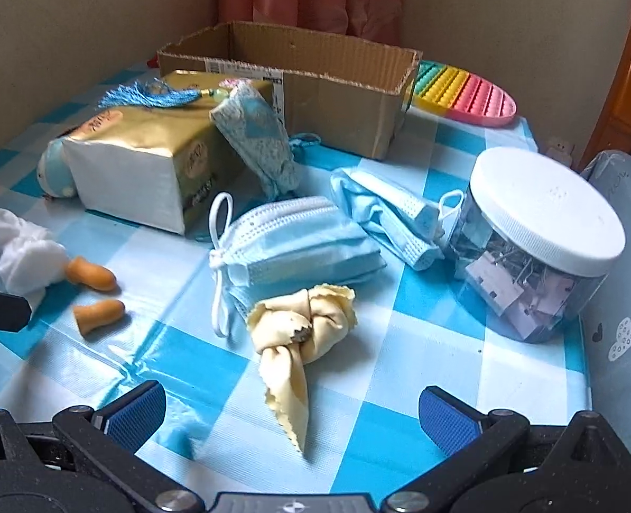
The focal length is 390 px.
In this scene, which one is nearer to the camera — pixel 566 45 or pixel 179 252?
pixel 179 252

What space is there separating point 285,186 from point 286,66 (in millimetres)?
236

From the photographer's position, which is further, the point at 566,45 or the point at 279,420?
the point at 566,45

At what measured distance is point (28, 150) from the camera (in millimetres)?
320

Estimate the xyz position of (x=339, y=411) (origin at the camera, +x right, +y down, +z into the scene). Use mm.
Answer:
(11, 68, 165)

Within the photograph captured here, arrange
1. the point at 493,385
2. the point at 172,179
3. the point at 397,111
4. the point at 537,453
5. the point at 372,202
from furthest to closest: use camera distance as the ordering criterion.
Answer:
the point at 397,111 > the point at 372,202 > the point at 172,179 > the point at 493,385 > the point at 537,453

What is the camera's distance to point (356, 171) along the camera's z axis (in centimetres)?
24.3

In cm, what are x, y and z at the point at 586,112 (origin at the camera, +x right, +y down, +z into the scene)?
(83.6, -46.4, 94.3)

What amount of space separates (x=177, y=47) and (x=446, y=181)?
0.932 ft

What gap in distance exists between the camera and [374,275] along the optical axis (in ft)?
0.715

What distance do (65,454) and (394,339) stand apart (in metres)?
0.160

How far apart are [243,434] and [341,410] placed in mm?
44

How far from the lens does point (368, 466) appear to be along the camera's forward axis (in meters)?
0.146

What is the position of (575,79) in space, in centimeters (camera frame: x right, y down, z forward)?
(77.5, -54.6, 90.0)

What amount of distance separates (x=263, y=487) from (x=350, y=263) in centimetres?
11.6

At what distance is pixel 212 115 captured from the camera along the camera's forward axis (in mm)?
218

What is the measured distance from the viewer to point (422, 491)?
5.7cm

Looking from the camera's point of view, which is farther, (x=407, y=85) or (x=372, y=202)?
(x=407, y=85)

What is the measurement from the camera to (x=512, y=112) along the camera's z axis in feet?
1.457

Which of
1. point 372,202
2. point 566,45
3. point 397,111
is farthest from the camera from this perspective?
point 566,45

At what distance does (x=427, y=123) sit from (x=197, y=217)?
0.917 feet

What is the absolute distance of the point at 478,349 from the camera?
0.642ft

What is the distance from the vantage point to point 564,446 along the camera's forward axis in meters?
0.065
